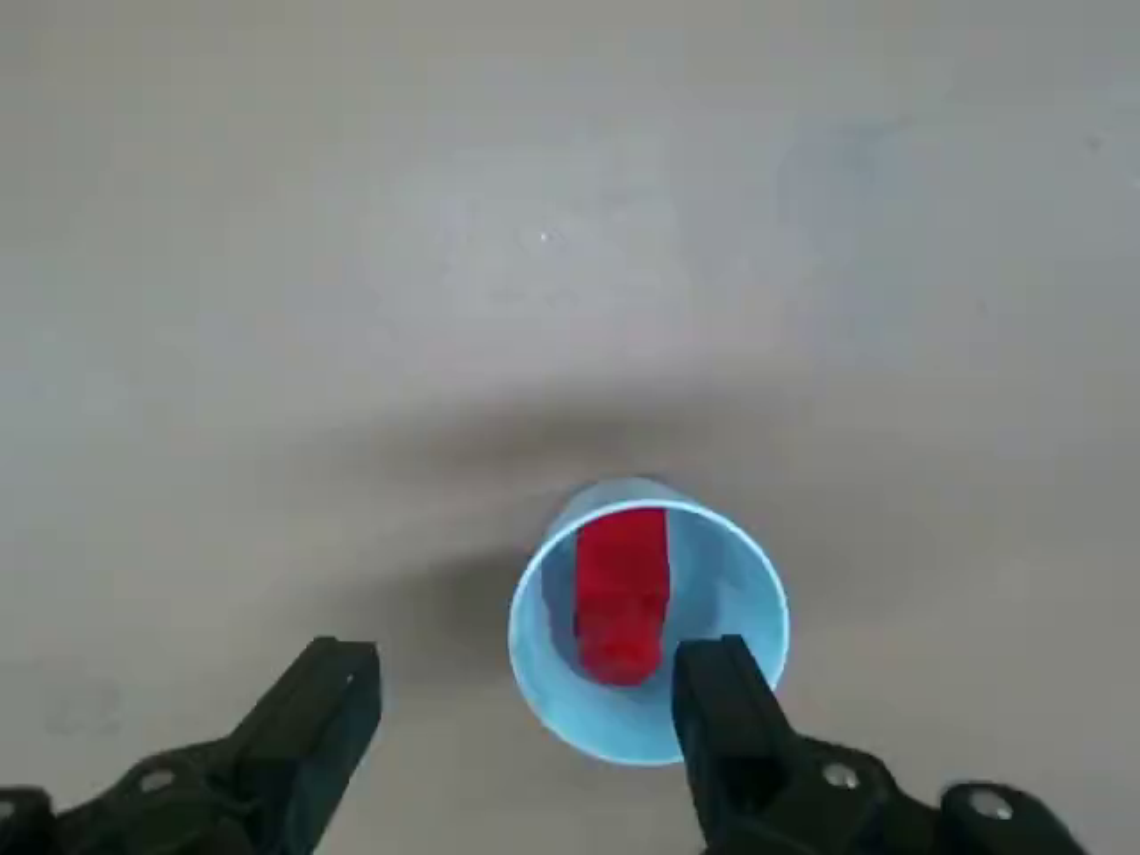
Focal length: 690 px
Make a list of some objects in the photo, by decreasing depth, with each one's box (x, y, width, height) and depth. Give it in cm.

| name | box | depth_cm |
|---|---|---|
| light blue cup | [508, 477, 281, 289] | 22.5 |
| red block | [575, 509, 95, 177] | 21.9 |

